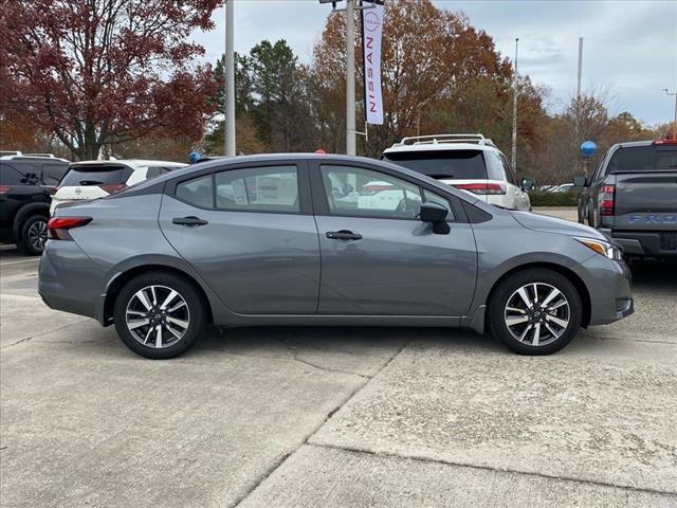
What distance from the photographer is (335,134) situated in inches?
1464

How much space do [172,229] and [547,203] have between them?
2692 centimetres

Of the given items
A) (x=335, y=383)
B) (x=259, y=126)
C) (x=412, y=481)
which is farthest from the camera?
(x=259, y=126)

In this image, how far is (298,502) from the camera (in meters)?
2.78

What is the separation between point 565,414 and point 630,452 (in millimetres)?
512

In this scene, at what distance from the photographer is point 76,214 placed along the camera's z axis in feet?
16.1

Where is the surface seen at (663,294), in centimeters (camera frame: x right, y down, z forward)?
(382, 48, 726)

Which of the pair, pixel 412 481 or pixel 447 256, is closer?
pixel 412 481

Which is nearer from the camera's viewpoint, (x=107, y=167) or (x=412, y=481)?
(x=412, y=481)

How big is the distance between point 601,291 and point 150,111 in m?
11.9

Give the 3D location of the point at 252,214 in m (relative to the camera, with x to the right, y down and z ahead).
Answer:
(-0.67, -0.31, 4.82)

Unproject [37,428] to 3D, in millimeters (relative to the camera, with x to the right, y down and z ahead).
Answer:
(-1784, 1032, 3666)

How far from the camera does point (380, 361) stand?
15.4ft

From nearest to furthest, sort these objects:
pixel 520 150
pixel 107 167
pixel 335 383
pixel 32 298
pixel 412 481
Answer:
pixel 412 481
pixel 335 383
pixel 32 298
pixel 107 167
pixel 520 150

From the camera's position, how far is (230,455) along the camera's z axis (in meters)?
3.24

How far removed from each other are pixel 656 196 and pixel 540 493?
486 centimetres

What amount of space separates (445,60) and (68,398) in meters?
31.8

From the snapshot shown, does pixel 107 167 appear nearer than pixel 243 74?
Yes

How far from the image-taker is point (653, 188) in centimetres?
664

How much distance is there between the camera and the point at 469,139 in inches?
364

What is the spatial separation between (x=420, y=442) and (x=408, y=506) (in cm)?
62

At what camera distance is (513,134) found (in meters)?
30.0

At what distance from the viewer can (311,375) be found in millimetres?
4438
